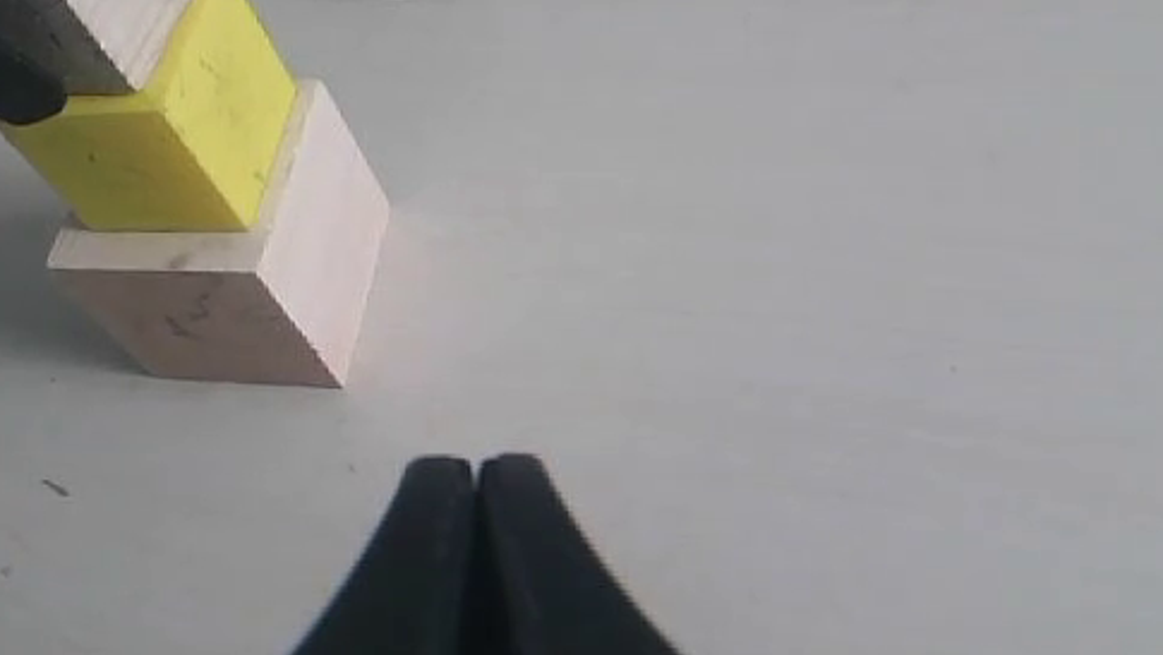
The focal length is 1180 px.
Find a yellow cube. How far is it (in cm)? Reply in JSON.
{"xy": [173, 154], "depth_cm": 35.2}
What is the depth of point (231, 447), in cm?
43.1
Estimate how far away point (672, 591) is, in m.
0.358
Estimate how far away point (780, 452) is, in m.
0.372
